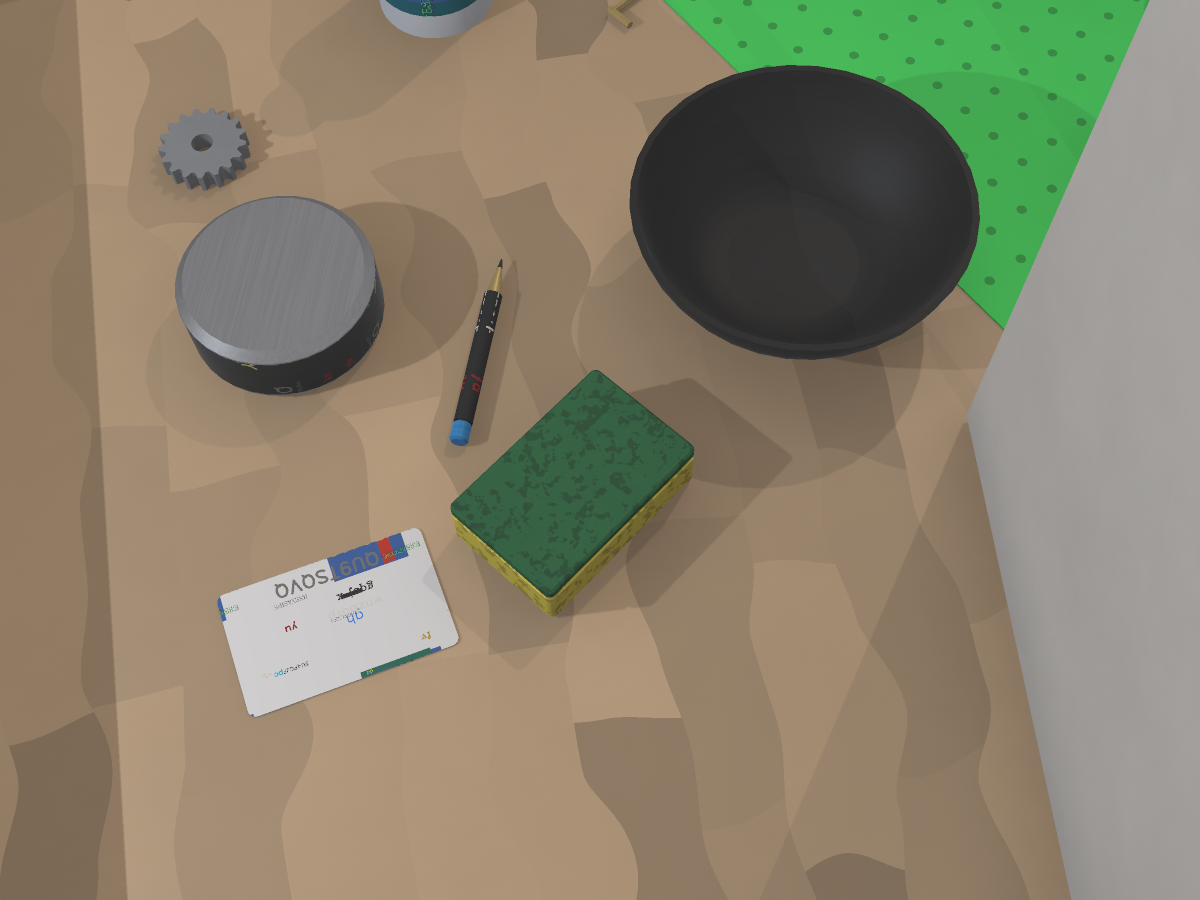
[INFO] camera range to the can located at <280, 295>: 61.8 cm.
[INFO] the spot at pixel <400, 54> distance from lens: 72.1 cm.
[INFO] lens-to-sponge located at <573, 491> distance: 58.3 cm.
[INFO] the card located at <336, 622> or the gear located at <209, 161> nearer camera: The card.
